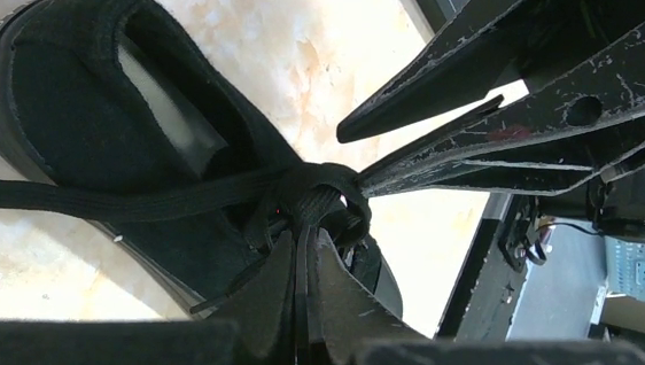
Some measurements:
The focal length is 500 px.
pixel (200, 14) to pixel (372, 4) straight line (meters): 0.14
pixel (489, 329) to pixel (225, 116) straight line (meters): 0.45
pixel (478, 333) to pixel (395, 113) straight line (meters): 0.39
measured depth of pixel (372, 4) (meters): 0.32
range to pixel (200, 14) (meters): 0.22
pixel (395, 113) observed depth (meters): 0.18
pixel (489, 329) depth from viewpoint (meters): 0.53
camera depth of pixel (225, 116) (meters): 0.17
